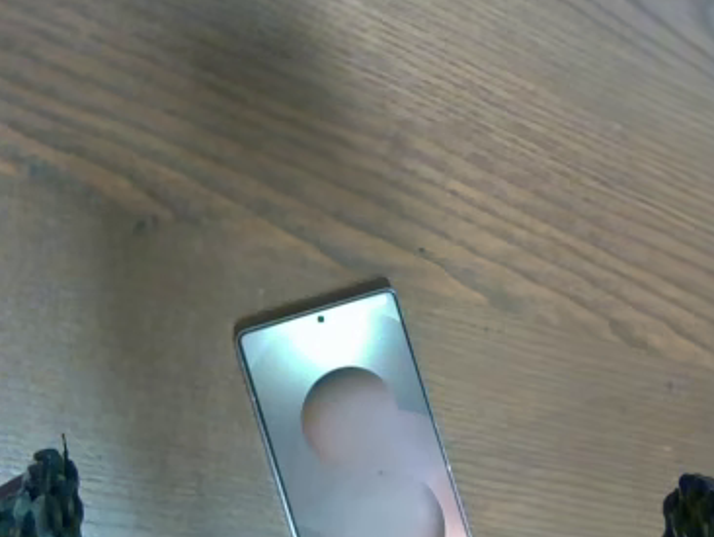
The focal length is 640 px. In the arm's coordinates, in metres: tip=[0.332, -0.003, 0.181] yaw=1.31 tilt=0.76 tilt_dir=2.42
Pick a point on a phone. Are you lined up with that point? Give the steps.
Phone: at (357, 459)
Where the gripper would land if lowered vertically: (204, 451)
Gap right in the image ≈ 0.065 m
Gap up in the image ≈ -0.004 m
Image right, in the arm's axes = (cos(yaw), sin(yaw)) = (cos(1.31), sin(1.31)) = (0.258, 0.966)
Image up, in the arm's axes = (-sin(yaw), cos(yaw)) = (-0.966, 0.258)
Move = gap right · image right + gap up · image up = 0.065 · (0.258, 0.966) + (-0.004) · (-0.966, 0.258) = (0.021, 0.062) m
Target = tip + move = (0.332, -0.003) + (0.021, 0.062) = (0.353, 0.059) m
Distance to move = √(0.021² + 0.062²) = 0.065 m
Lined up (within 0.02 m)? 0.065 ≥ 0.02, so no
